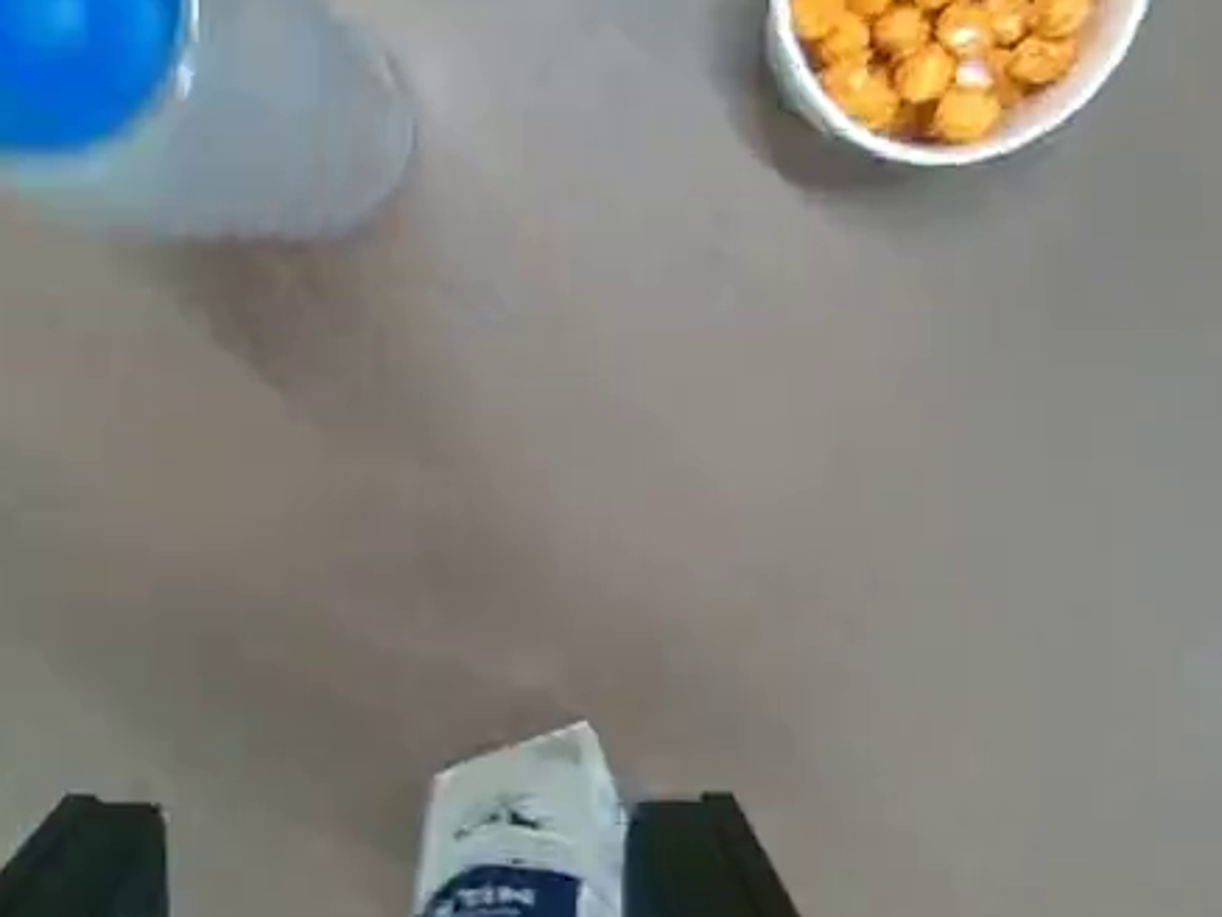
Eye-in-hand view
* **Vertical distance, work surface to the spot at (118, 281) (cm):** 0.0
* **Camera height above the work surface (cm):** 44.4
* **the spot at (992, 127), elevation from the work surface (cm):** 5.7
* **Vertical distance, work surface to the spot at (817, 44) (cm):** 5.7
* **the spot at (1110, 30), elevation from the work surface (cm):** 6.8
